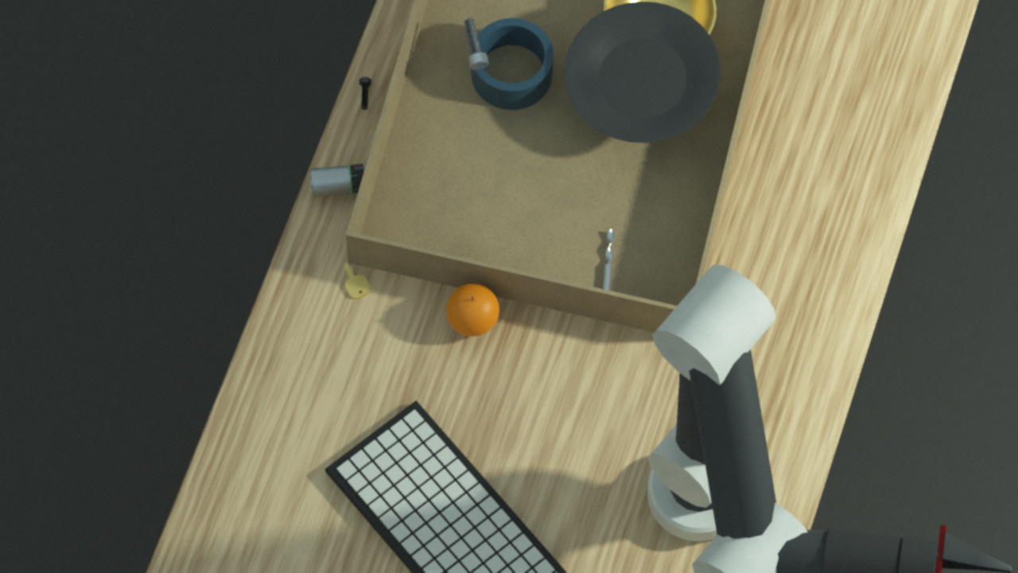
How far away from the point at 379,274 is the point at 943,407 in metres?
1.006

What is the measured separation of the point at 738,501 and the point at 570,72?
2.419ft

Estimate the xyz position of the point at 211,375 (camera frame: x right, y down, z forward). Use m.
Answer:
(-0.401, 0.119, 4.496)

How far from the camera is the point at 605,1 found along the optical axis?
3909 mm

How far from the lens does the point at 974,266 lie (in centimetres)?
457.3

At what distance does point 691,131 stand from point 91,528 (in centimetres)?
104.6

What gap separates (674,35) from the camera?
387.6 cm

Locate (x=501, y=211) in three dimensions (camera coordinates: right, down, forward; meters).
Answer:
(-0.009, -0.087, 3.849)

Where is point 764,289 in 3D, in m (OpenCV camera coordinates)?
(0.292, 0.003, 3.814)

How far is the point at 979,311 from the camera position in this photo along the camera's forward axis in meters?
4.545

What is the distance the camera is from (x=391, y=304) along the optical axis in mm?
3803

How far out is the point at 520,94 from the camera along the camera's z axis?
12.692 feet

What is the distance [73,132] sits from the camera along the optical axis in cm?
464.4

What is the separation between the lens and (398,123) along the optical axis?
389.4 centimetres

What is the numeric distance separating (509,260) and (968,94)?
109.9 cm

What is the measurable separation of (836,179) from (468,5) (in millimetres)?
483

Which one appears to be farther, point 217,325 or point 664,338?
point 217,325

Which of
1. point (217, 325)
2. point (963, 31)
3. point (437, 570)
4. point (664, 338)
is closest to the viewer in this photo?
point (664, 338)

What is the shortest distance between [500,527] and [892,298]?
41.46 inches

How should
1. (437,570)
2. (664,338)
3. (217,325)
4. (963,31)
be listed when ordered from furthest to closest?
(217,325)
(963,31)
(437,570)
(664,338)

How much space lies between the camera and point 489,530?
12.052 ft
